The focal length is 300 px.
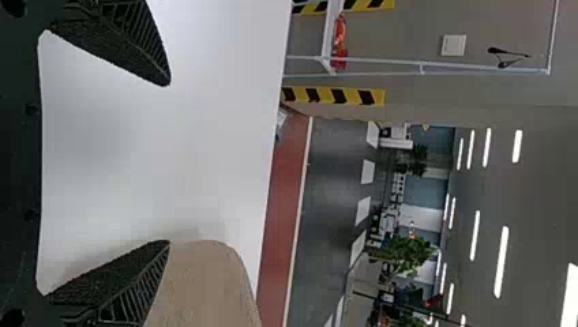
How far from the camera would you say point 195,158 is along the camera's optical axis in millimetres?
344

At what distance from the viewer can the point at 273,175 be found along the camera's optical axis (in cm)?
247.4

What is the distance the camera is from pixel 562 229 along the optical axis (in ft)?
11.105

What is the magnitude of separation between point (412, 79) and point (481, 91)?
386mm

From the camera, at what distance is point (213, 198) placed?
38.3 cm

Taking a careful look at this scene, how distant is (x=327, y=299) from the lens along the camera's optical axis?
494.8 cm

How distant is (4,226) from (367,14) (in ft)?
7.260

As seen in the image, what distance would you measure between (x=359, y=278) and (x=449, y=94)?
21.097ft

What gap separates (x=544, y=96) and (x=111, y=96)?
79.83 inches

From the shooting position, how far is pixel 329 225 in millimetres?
4409

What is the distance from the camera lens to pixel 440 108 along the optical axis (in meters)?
1.876

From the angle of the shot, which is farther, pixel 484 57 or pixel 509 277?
pixel 509 277

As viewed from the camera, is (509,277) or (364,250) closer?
(509,277)

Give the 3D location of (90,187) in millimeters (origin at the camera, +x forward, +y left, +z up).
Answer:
(237, 160, -20)

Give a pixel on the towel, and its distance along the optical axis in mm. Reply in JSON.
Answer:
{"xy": [207, 282], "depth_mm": 309}

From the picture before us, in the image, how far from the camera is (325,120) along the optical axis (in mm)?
3610

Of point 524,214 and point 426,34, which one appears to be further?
point 524,214

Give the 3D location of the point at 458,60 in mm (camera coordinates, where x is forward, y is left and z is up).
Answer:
(1732, -1003, 602)
